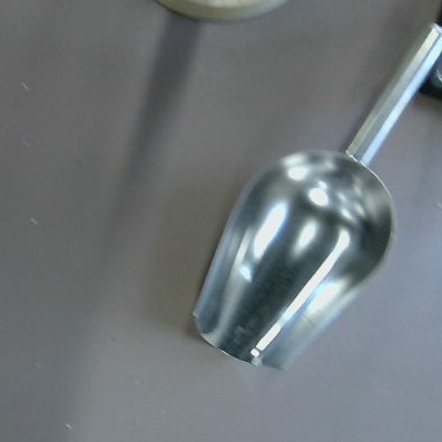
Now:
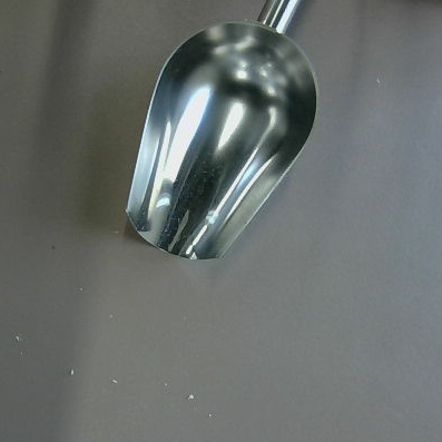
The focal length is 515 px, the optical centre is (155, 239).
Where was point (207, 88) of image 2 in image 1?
[286, 205]
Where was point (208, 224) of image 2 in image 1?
[274, 333]
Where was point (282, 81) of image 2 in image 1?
[358, 207]
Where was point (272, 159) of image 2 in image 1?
[341, 279]
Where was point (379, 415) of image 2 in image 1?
out of view
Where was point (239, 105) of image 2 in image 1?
[315, 223]
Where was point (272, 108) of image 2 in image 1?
[346, 230]
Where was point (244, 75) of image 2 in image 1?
[323, 196]
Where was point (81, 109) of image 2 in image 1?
[156, 207]
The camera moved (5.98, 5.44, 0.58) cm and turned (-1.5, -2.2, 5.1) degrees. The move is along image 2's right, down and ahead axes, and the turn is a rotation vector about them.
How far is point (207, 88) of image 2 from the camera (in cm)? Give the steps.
In image 1: (286, 205)
Lens distortion: small
Corrected for the turn = (286, 205) rotated by (1.5, 2.2, -5.1) degrees = (303, 178)
Shift in x = 303 − 207 = 96 px
Pixels from centre = 303 − 155 = 148 px
Depth = (focal length × move right − pixels from centre × move ahead) / shift = (515 × 5.98 − 148 × 0.58) / 96 = (3079.7 − 85.84) / 96 = 2993.86 / 96 = 31.2 cm
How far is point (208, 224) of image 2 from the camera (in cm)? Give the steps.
In image 1: (274, 333)
Lens distortion: small
Corrected for the turn = (274, 333) rotated by (1.5, 2.2, -5.1) degrees = (302, 308)
Shift in x = 302 − 208 = 94 px
Pixels from centre = 302 − 155 = 147 px
Depth = (focal length × move right − pixels from centre × move ahead) / shift = (515 × 5.98 − 147 × 0.58) / 94 = (3079.7 − 85.26) / 94 = 2994.44 / 94 = 31.9 cm
